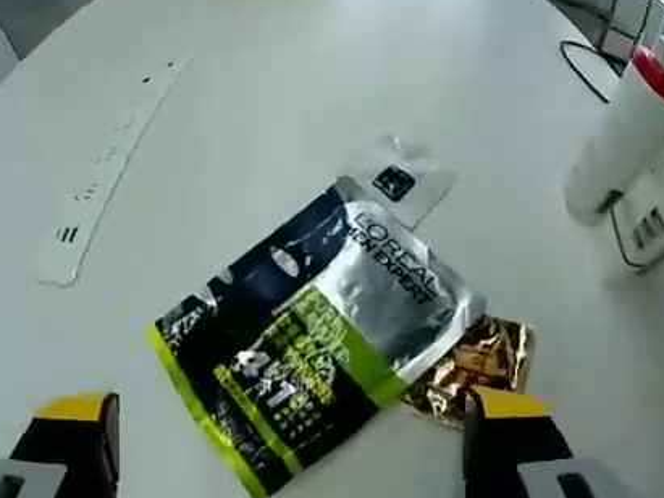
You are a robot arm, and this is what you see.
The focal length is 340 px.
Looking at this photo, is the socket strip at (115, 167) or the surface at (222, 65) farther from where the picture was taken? The more distant is the surface at (222, 65).
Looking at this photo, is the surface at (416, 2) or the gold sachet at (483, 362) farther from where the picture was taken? The more distant is the surface at (416, 2).
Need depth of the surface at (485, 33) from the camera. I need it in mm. Estimated at 341 millimetres.
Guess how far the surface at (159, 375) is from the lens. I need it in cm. Around 16.8 centimetres.
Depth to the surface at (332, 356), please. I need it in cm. Depth: 16.8 centimetres.
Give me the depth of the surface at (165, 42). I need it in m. Close to 0.359 metres.
